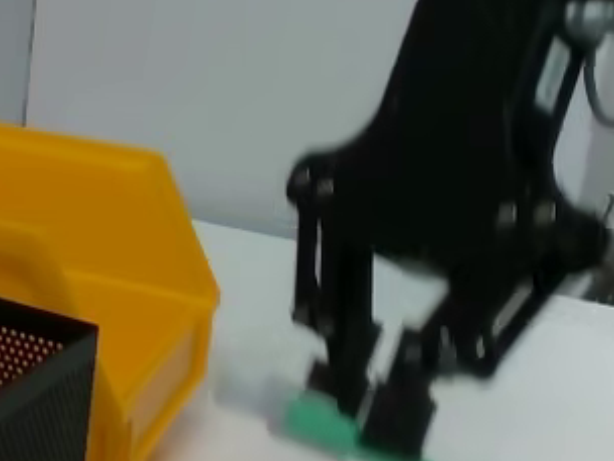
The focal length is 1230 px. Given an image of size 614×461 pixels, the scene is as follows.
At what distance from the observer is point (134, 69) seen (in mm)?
888

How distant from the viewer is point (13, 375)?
37.2 cm

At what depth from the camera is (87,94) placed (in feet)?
2.950

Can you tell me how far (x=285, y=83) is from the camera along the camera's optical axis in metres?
0.871

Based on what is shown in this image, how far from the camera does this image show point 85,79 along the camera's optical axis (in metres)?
0.897

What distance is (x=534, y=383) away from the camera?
0.674 m

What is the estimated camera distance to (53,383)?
0.339 m

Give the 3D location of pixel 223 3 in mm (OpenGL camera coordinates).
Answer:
(-59, 161, -864)

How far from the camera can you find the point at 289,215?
89.4 cm

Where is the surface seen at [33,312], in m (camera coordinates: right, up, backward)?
(-0.082, -0.025, -0.366)

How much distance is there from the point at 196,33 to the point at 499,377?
1.137ft

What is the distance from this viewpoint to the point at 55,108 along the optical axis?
0.907m

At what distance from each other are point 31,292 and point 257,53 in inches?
18.95

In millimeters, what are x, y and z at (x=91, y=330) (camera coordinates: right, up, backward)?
(-63, -30, -359)

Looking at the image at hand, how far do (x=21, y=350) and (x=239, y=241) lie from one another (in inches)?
18.74

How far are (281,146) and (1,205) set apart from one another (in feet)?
1.186

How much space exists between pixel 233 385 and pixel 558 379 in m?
0.184
